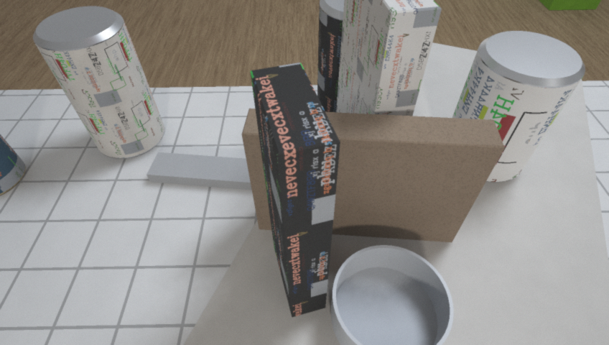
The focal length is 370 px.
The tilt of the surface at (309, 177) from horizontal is 90 deg.
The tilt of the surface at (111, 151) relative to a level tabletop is 90 deg.
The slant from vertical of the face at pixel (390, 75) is 0 deg.
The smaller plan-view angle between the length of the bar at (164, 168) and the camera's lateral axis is 6 deg.
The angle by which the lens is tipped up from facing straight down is 42 deg.
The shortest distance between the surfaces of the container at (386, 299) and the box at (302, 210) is 0.4 centimetres.
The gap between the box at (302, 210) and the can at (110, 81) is 16.6 centimetres.
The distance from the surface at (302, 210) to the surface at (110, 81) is 22.3 centimetres.
